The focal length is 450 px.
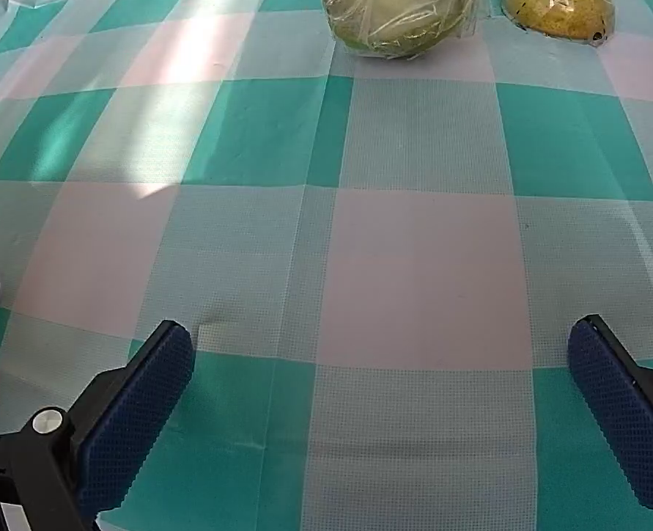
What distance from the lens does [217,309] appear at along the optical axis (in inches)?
5.02

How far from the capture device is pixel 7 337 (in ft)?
0.43

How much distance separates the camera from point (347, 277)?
128 millimetres

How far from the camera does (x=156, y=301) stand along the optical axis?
0.13 m

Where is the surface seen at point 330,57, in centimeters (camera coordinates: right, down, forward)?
(0.0, -8.7, 17.7)

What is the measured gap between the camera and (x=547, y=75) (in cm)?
16.0

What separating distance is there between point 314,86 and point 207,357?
0.360 ft

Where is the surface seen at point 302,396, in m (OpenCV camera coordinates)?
(-0.007, 0.034, 0.113)

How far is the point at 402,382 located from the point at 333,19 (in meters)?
0.13

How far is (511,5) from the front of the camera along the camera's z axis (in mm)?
177

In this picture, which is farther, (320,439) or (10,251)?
(10,251)

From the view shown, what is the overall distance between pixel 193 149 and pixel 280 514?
125mm

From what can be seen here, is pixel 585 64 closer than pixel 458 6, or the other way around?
pixel 458 6

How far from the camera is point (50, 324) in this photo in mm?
131

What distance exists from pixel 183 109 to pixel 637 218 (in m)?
0.18

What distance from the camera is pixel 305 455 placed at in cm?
10.6

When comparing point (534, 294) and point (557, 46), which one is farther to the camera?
point (557, 46)

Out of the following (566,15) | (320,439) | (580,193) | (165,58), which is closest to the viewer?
(320,439)

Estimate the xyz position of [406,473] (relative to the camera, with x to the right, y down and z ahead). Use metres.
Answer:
(0.018, 0.051, 0.101)

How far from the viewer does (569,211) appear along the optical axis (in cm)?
12.9

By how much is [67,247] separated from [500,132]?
0.532 feet

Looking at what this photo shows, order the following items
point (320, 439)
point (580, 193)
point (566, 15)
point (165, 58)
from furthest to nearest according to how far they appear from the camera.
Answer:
point (165, 58), point (566, 15), point (580, 193), point (320, 439)

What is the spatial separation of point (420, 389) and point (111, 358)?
8.9cm
